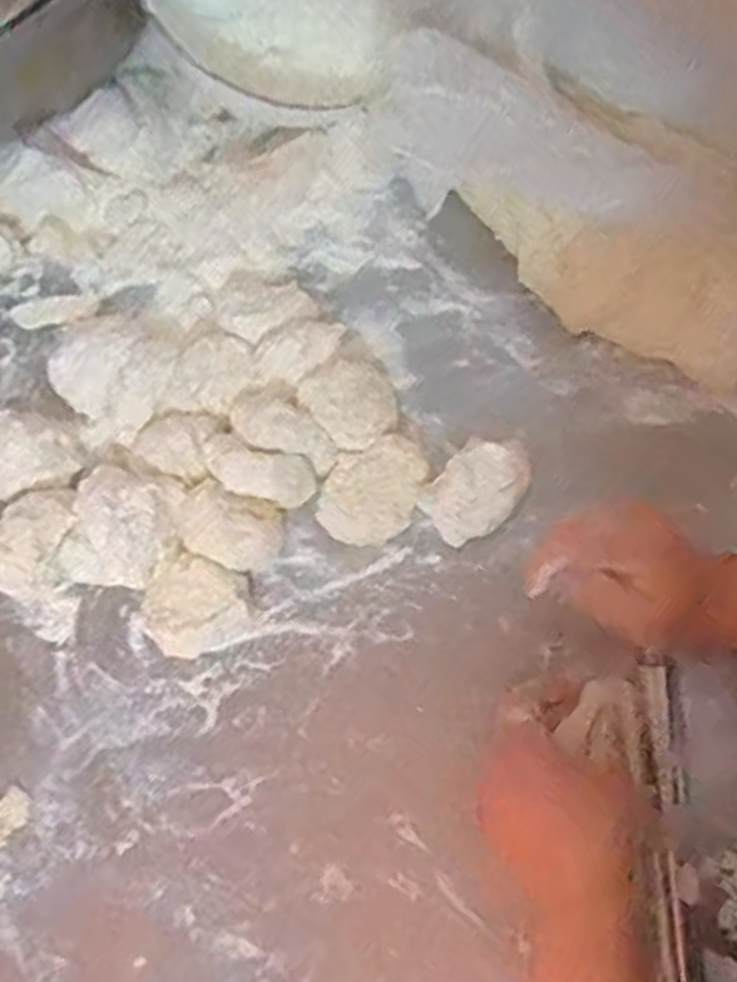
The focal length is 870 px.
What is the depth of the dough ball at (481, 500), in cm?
52.5
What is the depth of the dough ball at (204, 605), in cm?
49.8
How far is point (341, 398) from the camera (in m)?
0.521
